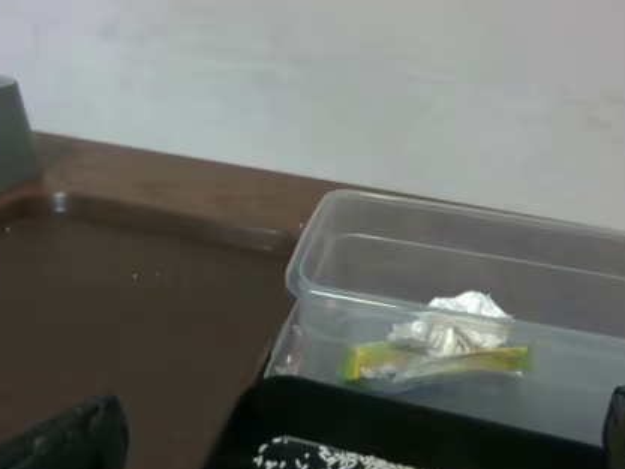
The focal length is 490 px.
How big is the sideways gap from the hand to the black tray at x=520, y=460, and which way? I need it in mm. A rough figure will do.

right: 84 mm

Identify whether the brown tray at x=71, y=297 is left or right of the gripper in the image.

left

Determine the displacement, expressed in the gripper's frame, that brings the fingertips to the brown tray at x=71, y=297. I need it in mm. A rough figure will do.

left: 219 mm, down: 111 mm, forward: 249 mm

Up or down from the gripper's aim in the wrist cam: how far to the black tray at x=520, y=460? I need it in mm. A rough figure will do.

down: 128 mm

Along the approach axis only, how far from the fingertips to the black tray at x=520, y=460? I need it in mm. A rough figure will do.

~111 mm

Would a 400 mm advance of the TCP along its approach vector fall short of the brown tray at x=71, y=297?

no

